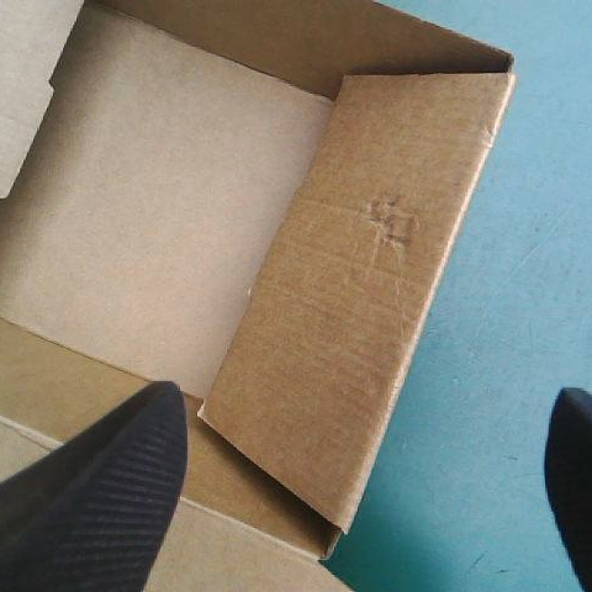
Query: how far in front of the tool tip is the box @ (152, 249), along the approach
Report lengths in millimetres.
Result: 209 millimetres
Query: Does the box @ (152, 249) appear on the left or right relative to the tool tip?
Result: left
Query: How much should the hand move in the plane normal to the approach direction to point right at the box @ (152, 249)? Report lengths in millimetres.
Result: 114 millimetres to the left, 35 millimetres down
